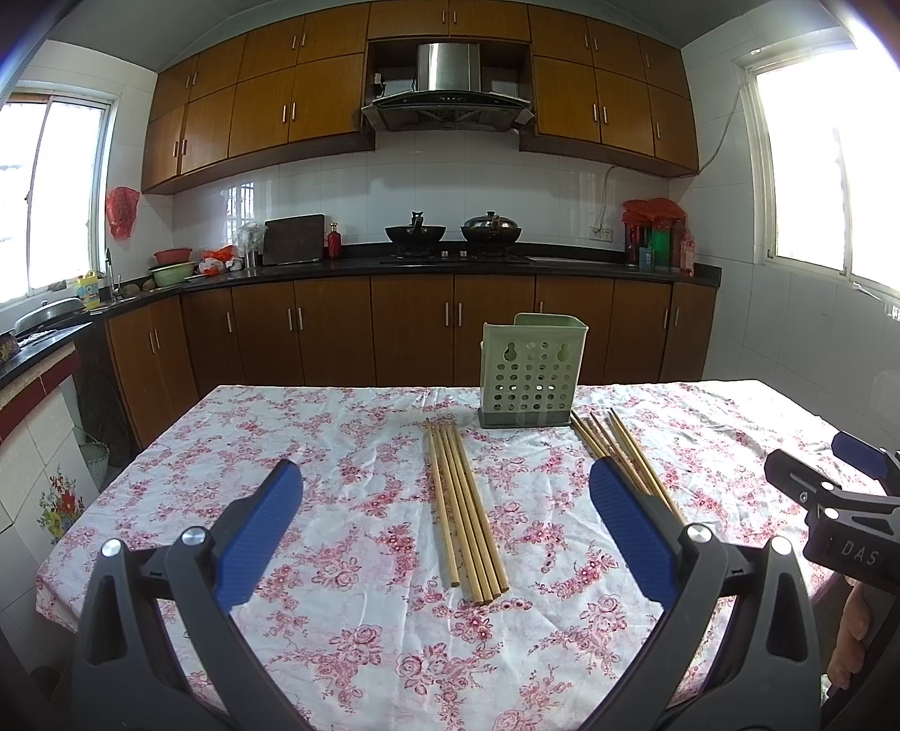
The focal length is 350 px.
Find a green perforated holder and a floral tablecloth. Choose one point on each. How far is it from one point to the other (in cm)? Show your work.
Green perforated holder: at (532, 369), depth ≈ 43.4 cm
Floral tablecloth: at (337, 562), depth ≈ 24.5 cm
Offset across the image ≈ 25.7 cm
Depth offset = 43.4 − 24.5 = 18.9 cm
Total distance = √(offset across the image² + depth offset²) = √(25.7² + 18.9²) = 31.9 cm
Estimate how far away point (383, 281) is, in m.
1.53
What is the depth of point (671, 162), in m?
1.50
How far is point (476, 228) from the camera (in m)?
1.66
